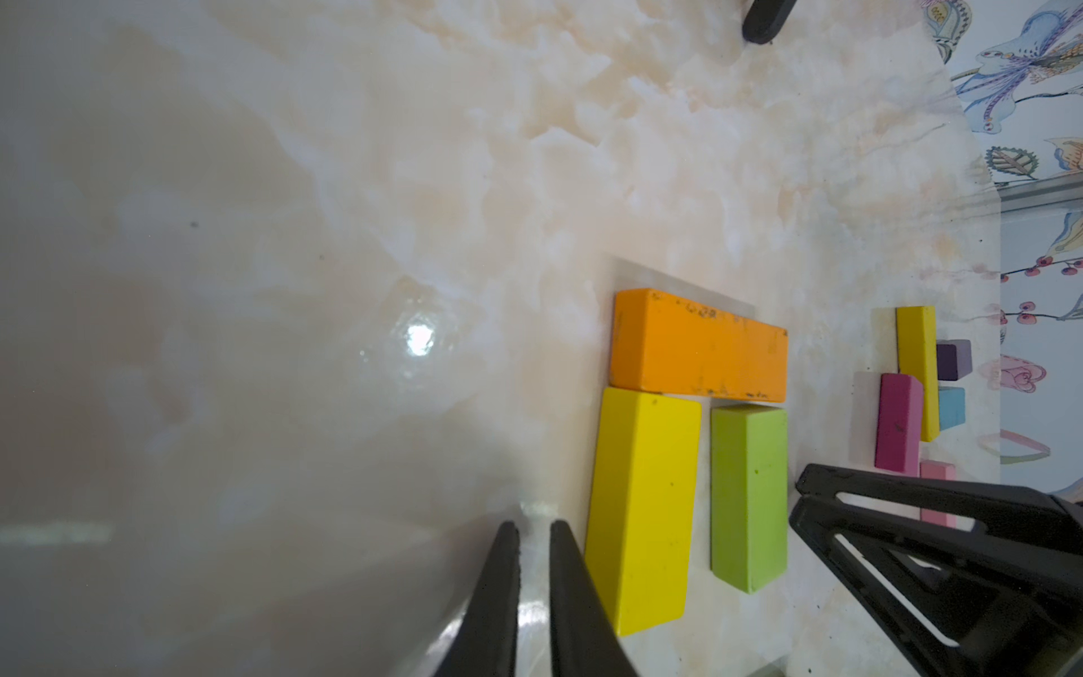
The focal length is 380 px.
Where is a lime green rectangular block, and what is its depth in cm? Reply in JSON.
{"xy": [750, 483], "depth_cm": 13.5}
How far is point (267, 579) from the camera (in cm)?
7.0
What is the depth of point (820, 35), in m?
0.213
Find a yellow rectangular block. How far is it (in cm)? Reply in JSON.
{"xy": [637, 548], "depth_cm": 10.4}
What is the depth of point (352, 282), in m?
0.079
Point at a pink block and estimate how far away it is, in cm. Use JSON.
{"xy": [900, 388], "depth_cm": 24.8}
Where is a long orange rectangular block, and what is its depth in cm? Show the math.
Location: (686, 348)
Opposite edges: (696, 394), (704, 305)
Apparent span = sqrt((704 - 696)^2 + (394 - 305)^2) = 89 px
Real span: about 2.7 cm
Depth = focal length * real span / apparent span = 380 * 2.7 / 89 = 11.5 cm
